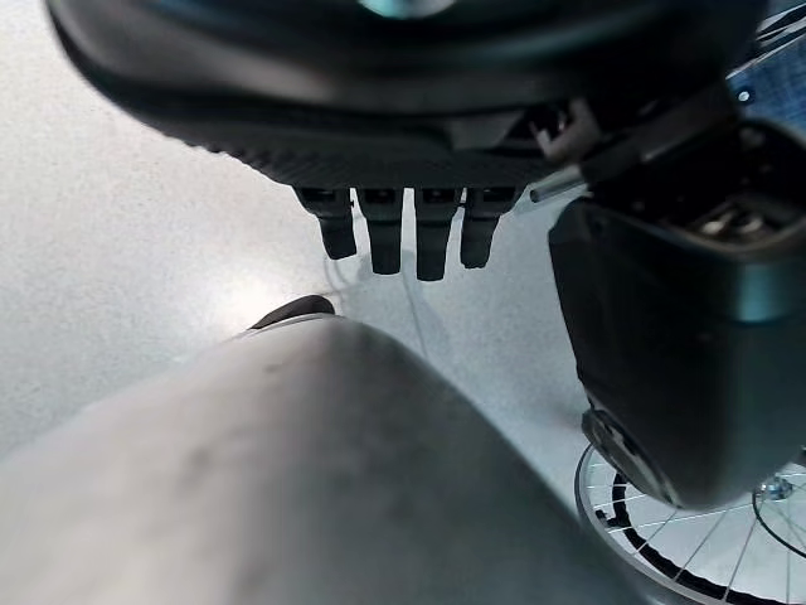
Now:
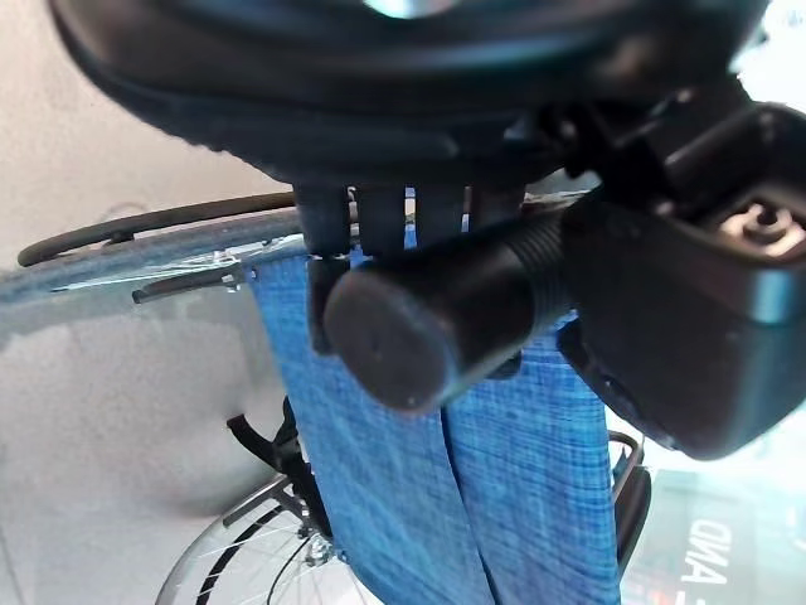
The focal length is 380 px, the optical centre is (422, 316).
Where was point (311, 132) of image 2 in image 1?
on the gripper
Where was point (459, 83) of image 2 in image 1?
on the gripper
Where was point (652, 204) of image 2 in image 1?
on the gripper
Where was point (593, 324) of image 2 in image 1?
on the gripper
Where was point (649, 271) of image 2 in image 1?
on the gripper
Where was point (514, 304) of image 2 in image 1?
moved
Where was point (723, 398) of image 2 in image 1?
on the gripper
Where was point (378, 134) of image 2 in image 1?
on the gripper
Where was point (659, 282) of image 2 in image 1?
on the gripper
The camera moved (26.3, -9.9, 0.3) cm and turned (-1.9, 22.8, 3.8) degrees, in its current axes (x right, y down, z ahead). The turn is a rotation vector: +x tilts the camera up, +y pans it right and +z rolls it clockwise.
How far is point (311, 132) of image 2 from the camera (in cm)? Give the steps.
In image 1: it moves with the camera, so can't triangulate
Estimated depth ≈ 5.4 cm
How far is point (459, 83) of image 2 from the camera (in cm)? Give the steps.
In image 1: it moves with the camera, so can't triangulate
Estimated depth ≈ 4.6 cm
